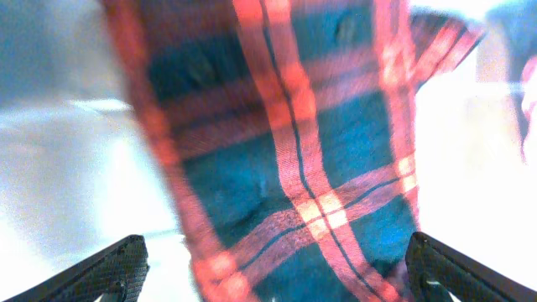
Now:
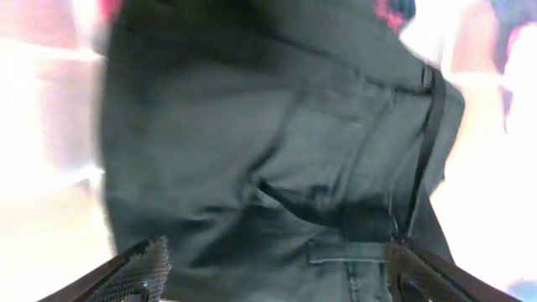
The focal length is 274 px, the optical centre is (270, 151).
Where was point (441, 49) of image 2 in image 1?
[464, 86]
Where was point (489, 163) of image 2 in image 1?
[511, 192]
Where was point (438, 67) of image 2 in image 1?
hidden
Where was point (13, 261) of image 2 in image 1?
out of view
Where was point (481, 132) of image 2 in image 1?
[502, 163]
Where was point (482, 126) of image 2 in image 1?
[502, 157]
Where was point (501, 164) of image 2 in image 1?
[521, 192]
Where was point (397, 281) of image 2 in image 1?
on the gripper
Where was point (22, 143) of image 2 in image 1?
out of view
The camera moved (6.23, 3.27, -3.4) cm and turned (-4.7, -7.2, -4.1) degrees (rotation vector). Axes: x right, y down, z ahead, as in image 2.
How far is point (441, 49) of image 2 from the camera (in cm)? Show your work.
Same point in image 1: (464, 86)
Lens distortion: small
With the camera's turn undone = (464, 86) rotated by (4.7, 7.2, 4.1) degrees = (532, 71)
Shift in x = 532 - 441 = 91 px
Pixels from centre = 532 - 270 = 262 px
Depth = (focal length * move right - pixels from centre * move ahead) / shift = (274 * 6.23 - 262 * (-3.4)) / 91 = (1707.02 - (-890.8)) / 91 = 2597.82 / 91 = 28.5 cm
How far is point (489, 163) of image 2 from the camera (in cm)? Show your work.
Same point in image 1: (511, 192)
Lens distortion: small
With the camera's turn undone = (511, 192) rotated by (4.7, 7.2, 4.1) degrees = (573, 194)
Shift in x = 573 - 489 = 84 px
Pixels from centre = 573 - 270 = 303 px
Depth = (focal length * move right - pixels from centre * move ahead) / shift = (274 * 6.23 - 303 * (-3.4)) / 84 = (1707.02 - (-1030.2)) / 84 = 2737.22 / 84 = 32.6 cm
